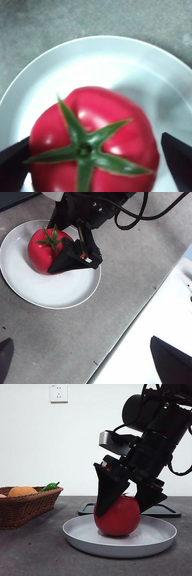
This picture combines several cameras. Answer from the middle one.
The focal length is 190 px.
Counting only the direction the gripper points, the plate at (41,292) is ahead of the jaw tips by 21.8 centimeters.
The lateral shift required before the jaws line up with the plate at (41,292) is 7.4 centimeters to the left.
